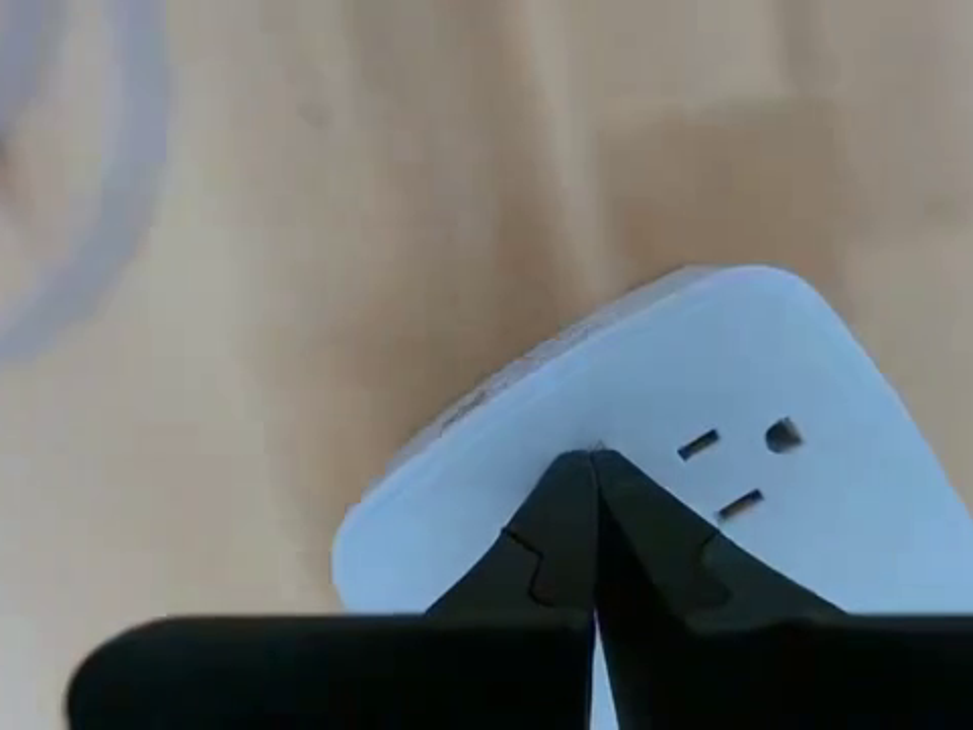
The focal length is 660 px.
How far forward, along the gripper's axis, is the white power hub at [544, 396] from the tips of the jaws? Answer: approx. 0.006m
